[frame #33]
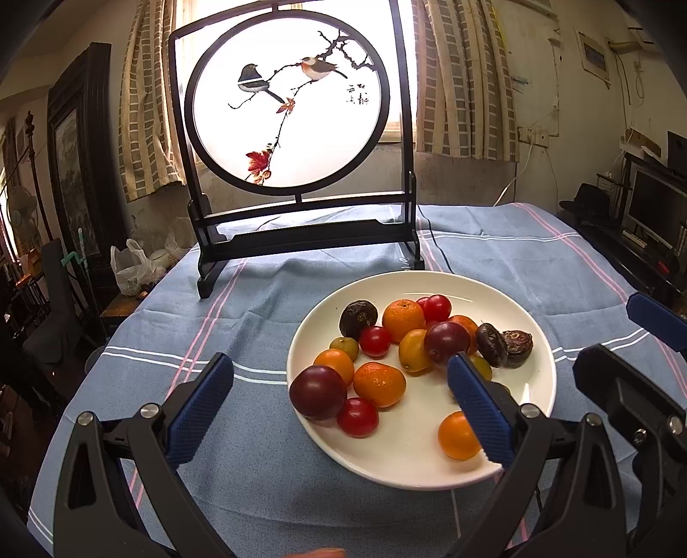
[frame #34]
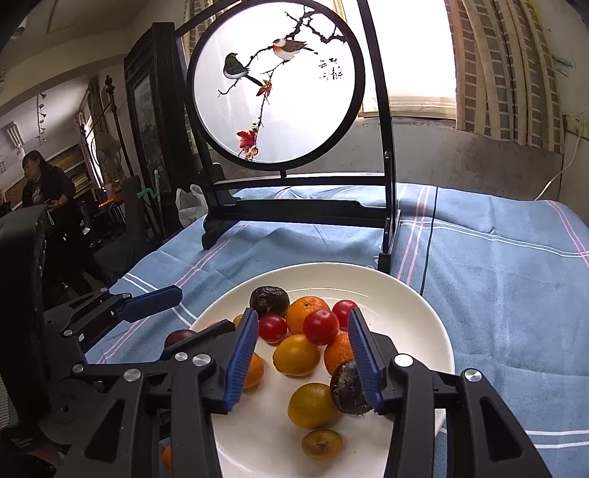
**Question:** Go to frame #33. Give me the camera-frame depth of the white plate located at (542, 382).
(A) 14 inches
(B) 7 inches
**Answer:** B

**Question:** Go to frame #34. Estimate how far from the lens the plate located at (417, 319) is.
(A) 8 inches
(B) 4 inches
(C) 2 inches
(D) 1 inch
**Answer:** A

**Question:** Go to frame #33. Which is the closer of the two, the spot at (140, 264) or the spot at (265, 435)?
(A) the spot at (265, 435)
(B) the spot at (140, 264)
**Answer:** A

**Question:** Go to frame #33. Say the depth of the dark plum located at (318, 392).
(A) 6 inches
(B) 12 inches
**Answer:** A

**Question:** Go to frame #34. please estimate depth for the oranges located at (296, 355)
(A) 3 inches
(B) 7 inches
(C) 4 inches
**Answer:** B

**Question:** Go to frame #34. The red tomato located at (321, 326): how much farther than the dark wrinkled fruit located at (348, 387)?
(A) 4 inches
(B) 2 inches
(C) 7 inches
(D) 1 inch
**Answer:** B

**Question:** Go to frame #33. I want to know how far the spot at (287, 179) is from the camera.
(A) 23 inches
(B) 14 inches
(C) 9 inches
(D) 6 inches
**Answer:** B

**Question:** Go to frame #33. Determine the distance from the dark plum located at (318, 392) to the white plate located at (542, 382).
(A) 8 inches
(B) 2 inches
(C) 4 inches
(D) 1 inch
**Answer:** A

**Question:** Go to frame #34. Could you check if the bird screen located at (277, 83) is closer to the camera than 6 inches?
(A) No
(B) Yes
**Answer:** A

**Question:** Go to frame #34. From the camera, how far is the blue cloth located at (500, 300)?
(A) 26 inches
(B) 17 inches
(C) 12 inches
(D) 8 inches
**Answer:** D

